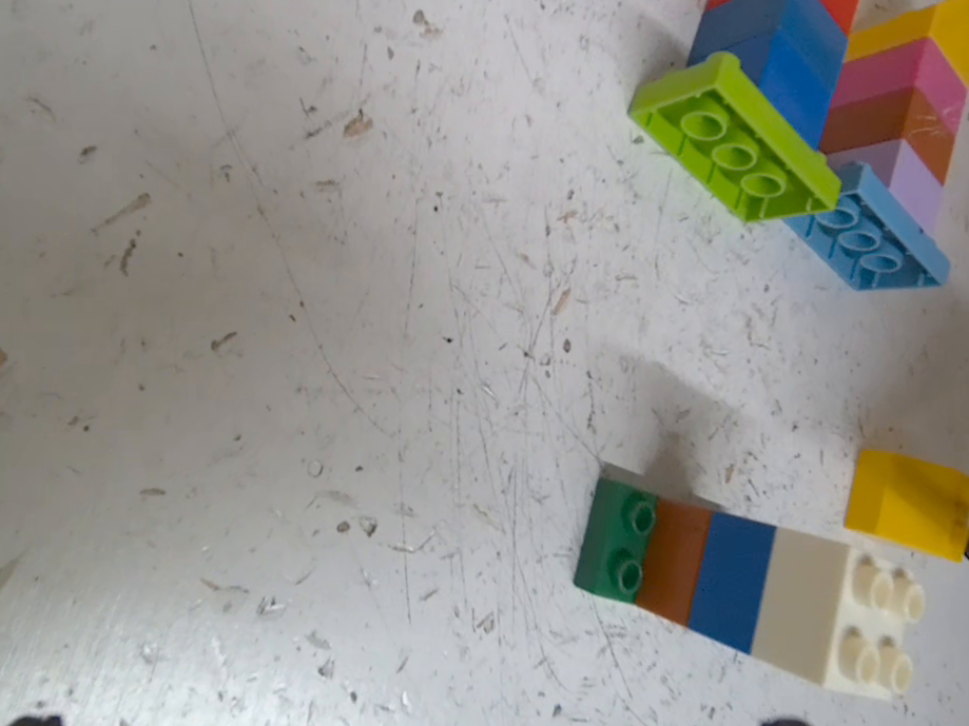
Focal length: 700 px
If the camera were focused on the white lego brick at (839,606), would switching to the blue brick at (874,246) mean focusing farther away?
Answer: Yes
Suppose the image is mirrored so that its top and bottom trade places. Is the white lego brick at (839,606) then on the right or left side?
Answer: Right
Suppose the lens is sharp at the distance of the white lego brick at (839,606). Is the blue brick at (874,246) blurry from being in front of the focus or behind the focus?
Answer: Behind the focus
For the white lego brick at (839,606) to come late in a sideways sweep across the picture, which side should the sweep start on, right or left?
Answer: Left
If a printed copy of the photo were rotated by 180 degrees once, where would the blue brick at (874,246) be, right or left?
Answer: Left
